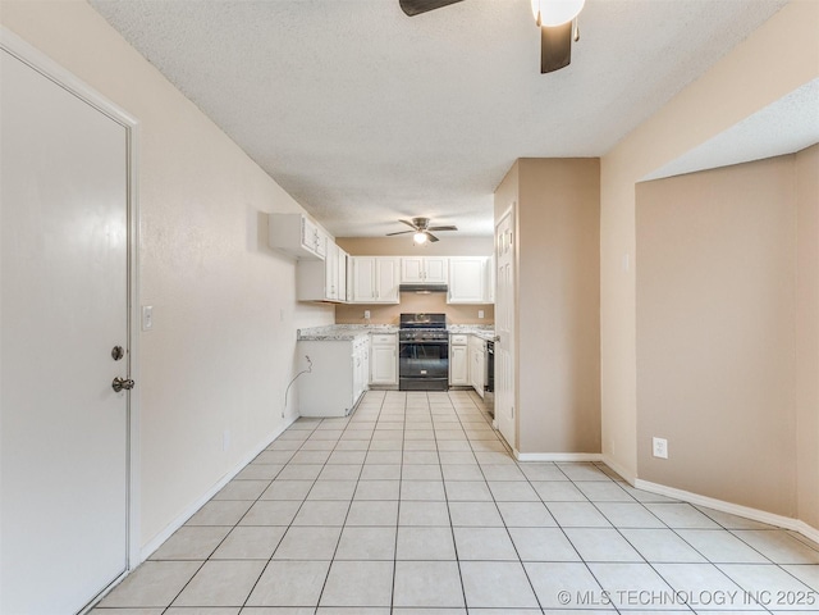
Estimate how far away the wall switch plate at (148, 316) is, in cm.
186.1
